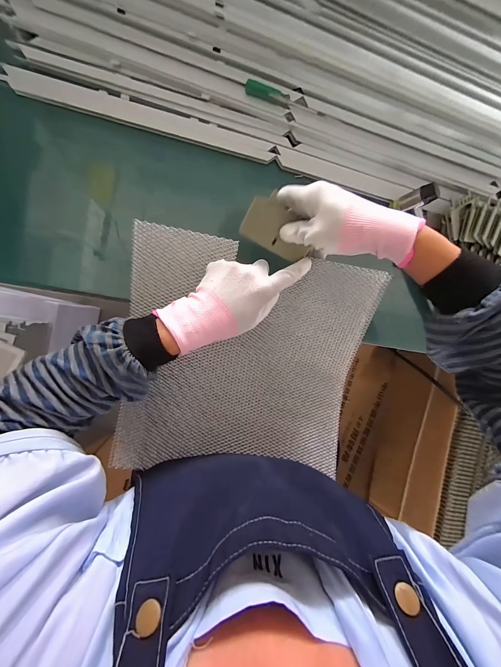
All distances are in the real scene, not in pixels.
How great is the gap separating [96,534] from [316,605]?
0.574 feet

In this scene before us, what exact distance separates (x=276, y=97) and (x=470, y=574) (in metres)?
0.506

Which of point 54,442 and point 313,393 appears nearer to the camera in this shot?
point 54,442

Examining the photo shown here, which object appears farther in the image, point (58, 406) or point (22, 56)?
point (22, 56)

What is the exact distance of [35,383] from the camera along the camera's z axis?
24.6 cm

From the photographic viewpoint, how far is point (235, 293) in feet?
0.905

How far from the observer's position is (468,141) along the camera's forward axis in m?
0.379

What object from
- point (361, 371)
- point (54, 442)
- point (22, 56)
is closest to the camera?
point (54, 442)

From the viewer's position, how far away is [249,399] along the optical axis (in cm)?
39.2

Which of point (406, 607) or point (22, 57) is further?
point (22, 57)

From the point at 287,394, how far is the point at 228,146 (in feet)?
1.174

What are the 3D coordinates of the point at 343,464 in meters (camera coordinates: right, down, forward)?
(0.254, 0.359, 0.720)

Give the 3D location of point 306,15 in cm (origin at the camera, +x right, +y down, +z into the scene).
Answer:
(6.5, -37.3, 30.7)

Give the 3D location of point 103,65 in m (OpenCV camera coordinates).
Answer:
(-0.175, -0.319, 0.313)

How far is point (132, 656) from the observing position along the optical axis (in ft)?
0.475

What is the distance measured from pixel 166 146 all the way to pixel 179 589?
1.573 feet

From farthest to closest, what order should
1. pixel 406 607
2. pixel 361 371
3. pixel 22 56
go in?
pixel 361 371, pixel 22 56, pixel 406 607

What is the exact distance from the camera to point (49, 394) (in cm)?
24.3

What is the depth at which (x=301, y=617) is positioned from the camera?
159mm

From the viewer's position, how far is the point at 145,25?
304 mm

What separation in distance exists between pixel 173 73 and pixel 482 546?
0.568 metres

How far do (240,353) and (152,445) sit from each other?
18.0 centimetres

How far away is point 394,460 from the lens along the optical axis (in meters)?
0.532
